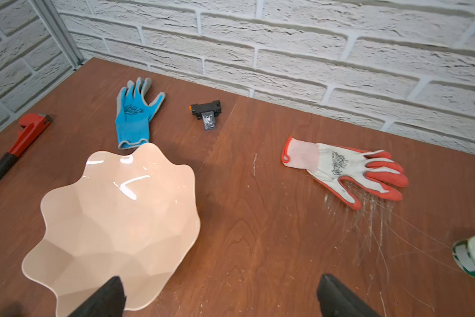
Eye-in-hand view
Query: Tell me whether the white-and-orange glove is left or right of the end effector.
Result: Right
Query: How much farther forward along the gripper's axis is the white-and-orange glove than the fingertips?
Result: ~29 cm
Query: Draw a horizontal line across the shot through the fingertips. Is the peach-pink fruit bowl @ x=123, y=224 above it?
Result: Yes
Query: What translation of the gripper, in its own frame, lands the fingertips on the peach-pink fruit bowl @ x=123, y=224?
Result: Left 17 cm; down 15 cm; forward 22 cm
